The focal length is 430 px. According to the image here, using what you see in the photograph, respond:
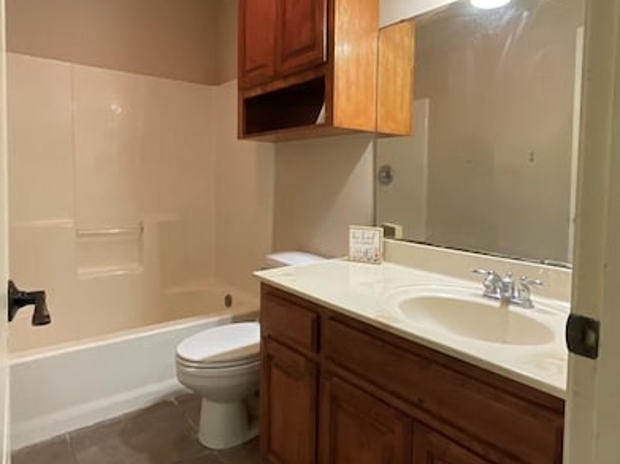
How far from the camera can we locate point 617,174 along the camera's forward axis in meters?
0.56

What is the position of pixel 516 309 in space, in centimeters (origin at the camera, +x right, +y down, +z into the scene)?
(58, 21, 121)

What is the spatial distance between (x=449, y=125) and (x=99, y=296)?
2.19 metres

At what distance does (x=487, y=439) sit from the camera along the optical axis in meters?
0.90

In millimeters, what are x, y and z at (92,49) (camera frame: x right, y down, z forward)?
(-1242, -1051, 2398)

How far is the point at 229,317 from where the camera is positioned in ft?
7.65

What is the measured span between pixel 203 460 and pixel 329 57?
163 centimetres

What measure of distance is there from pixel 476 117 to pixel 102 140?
2098 mm

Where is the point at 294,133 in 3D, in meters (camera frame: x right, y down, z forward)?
(-0.07, -0.45, 1.89)

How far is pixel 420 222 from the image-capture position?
1637 millimetres

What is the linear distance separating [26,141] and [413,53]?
80.1 inches

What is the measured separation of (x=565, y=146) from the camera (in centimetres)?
121

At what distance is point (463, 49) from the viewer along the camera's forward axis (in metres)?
1.43

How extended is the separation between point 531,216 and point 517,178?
0.42 ft

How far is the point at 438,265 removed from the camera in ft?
5.14

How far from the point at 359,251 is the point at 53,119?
185 cm

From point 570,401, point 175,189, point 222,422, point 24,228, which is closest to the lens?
point 570,401

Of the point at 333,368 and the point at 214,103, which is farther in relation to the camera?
the point at 214,103

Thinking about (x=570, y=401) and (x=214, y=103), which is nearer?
(x=570, y=401)

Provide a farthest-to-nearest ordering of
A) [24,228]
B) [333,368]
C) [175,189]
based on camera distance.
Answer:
1. [175,189]
2. [24,228]
3. [333,368]

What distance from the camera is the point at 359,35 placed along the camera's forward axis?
1597mm

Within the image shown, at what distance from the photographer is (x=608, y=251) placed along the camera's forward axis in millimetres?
581

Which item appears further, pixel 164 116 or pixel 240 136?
pixel 164 116
